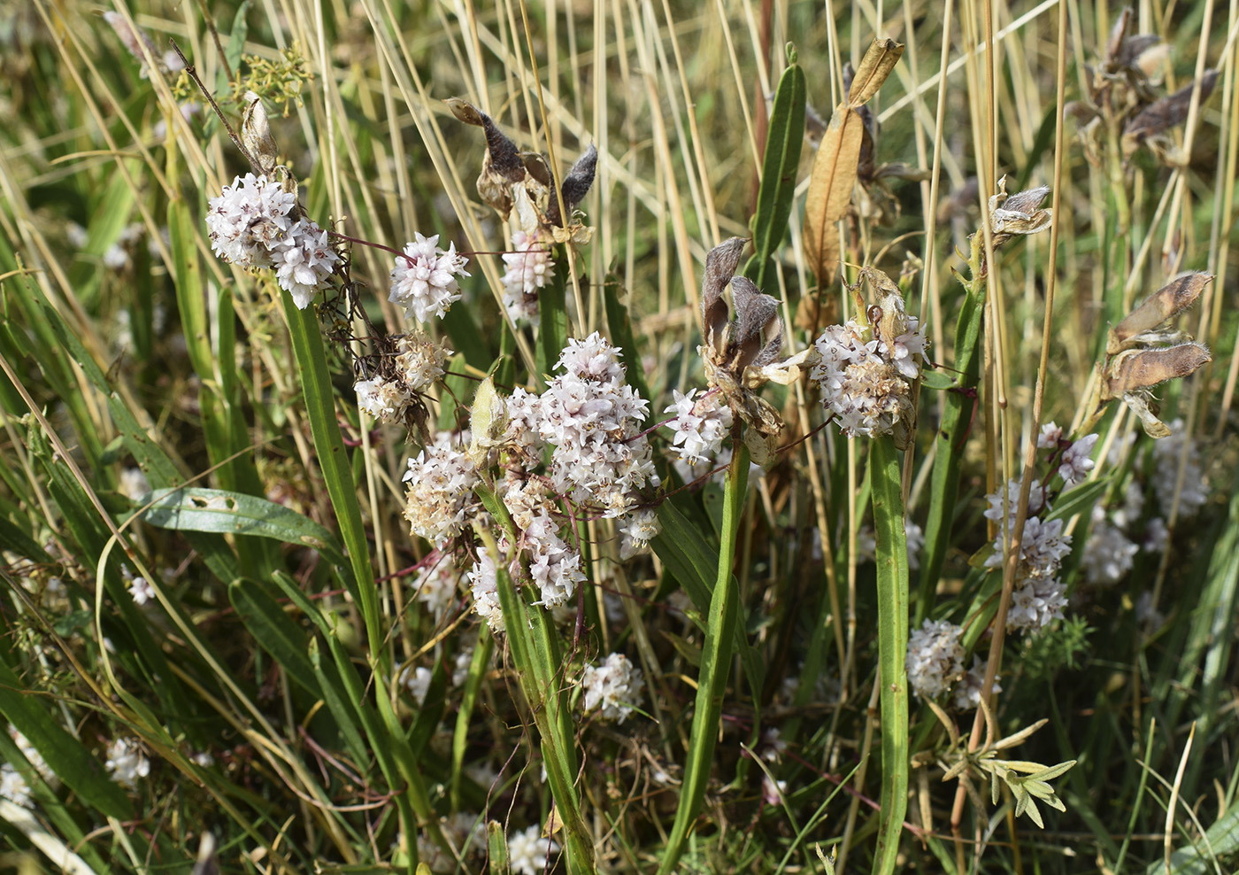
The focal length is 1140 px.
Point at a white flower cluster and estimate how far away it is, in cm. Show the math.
Position in the image: (580, 461)
Edges: (563, 602), (595, 332)
Size in the image = √((595 − 563)² + (602 − 332)²) = 272 px
Physical size ≈ 3.2 cm
Depth = focal length × physical size / size in the image = 1140 × 3.2 / 272 = 13.4 cm
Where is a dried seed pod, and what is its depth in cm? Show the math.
Position in the image: (745, 346)
Edges: (722, 242), (767, 458)
Size in the image = √((767 − 722)² + (458 − 242)²) = 221 px
Physical size ≈ 2.5 cm
Depth = focal length × physical size / size in the image = 1140 × 2.5 / 221 = 12.9 cm
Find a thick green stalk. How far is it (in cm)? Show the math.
Position in the image: (954, 434)
Edges: (917, 623), (976, 236)
Size in the image = √((976 − 917)² + (623 − 236)²) = 391 px
Physical size ≈ 5.7 cm
Depth = focal length × physical size / size in the image = 1140 × 5.7 / 391 = 16.6 cm
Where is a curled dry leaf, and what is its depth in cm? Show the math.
Position in the image: (842, 161)
Edges: (819, 285), (879, 40)
Size in the image = √((879 − 819)² + (285 − 40)²) = 252 px
Physical size ≈ 3.6 cm
Depth = focal length × physical size / size in the image = 1140 × 3.6 / 252 = 16.3 cm
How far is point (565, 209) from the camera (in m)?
0.151
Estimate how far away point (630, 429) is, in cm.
13.4
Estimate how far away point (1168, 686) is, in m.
0.218
